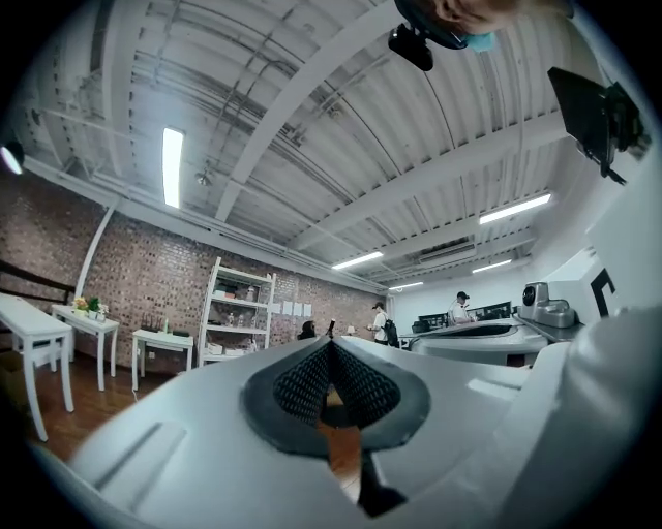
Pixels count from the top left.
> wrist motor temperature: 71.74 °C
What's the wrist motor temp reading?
The wrist motor temperature reads 71.74 °C.
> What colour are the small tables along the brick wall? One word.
White
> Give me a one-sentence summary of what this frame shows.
A fisheye view of a workshop-like room with a pale surface holding a dark mesh-textured piece up close, and furniture, a brick wall and a few people in the background.
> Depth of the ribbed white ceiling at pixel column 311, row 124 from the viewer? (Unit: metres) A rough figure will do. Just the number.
1.3
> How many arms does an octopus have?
An octopus has eight arms.
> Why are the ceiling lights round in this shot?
They aren't round; the ceiling lights are long, straight strips.
